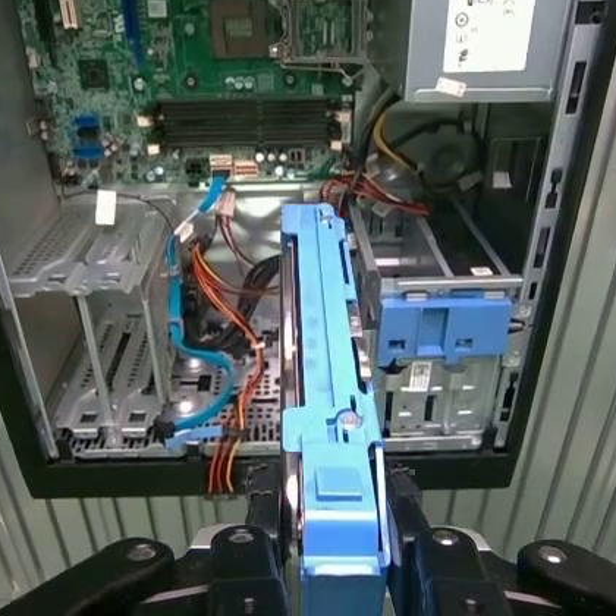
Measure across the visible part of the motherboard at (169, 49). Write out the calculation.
True size ≈ 24.5 cm
Opposite edges: (27, 49), (363, 49)
Size in the image = 363 - 27 = 336 px
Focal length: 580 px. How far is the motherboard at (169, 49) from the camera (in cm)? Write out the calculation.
Distance = focal length × true size / size in the image = 580 × 24.5 / 336 = 42.3 cm
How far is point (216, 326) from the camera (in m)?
0.502
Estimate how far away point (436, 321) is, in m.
0.367
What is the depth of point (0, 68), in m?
0.385
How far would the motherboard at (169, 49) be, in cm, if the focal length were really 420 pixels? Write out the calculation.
Distance = focal length × true size / size in the image = 420 × 24.5 / 336 = 30.6 cm
